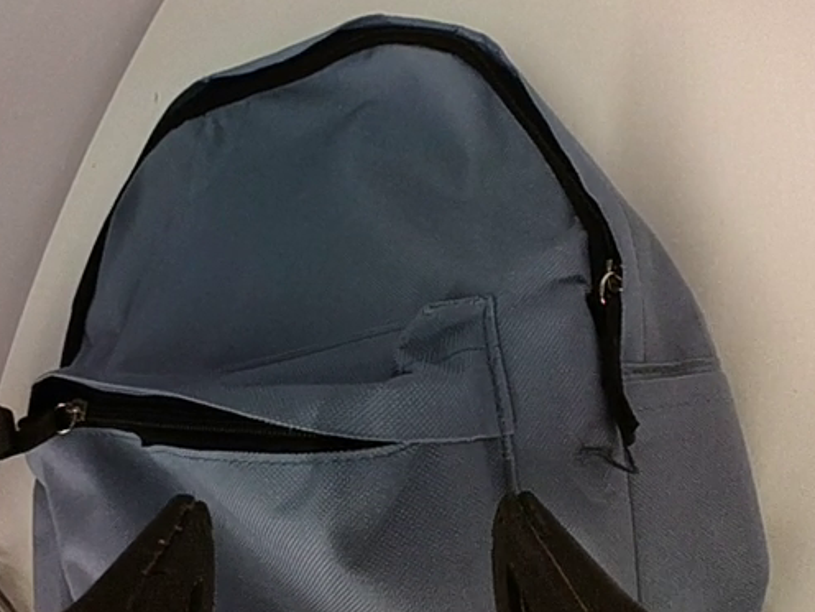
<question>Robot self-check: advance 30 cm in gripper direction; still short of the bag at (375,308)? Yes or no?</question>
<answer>No.</answer>
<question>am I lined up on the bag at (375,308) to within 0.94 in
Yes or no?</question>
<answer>No.</answer>
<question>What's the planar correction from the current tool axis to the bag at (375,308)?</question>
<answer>0.5 cm to the right, 4.2 cm down.</answer>
